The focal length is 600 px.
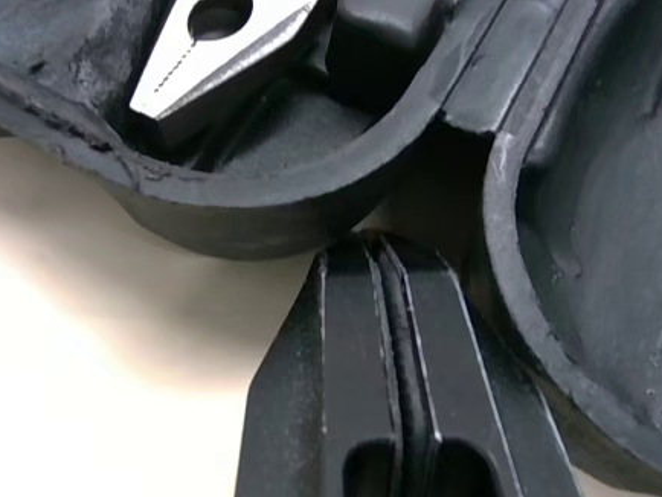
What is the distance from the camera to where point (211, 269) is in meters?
0.10

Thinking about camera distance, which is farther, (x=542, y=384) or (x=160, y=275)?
(x=160, y=275)

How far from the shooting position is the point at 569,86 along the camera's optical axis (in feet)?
0.26

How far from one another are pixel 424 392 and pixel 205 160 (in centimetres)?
5.4

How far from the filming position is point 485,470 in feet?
0.18

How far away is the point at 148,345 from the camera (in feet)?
0.32

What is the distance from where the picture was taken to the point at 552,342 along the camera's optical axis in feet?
0.21

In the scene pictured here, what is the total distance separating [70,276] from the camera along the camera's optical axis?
0.339 ft

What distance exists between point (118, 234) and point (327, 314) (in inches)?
2.12

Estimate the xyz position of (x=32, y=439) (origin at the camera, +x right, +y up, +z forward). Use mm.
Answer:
(-46, -30, 92)

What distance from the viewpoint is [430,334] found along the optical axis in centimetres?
6.6

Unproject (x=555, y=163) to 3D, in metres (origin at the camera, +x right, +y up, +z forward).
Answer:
(0.031, 0.012, 0.083)

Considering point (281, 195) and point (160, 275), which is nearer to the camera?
point (281, 195)

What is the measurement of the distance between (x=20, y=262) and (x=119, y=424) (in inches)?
1.38

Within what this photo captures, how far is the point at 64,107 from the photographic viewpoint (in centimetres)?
7.6

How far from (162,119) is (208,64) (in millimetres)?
10

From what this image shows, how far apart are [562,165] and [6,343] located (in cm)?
9.3

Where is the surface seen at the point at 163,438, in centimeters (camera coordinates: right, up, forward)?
(-2.5, -2.9, 9.1)

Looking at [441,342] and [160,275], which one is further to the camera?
[160,275]

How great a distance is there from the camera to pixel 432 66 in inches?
3.15

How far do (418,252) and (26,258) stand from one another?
0.229 ft
